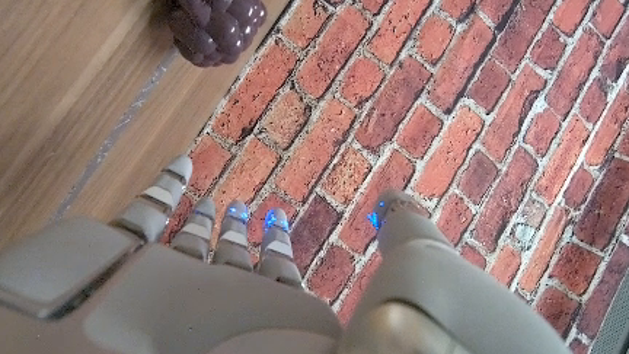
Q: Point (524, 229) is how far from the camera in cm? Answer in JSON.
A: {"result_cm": 66.5}
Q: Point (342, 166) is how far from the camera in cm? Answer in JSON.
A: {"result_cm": 56.8}
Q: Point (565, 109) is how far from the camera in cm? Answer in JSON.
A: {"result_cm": 71.2}
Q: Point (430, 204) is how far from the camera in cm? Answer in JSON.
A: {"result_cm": 60.6}
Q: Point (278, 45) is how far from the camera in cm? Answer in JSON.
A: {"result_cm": 56.3}
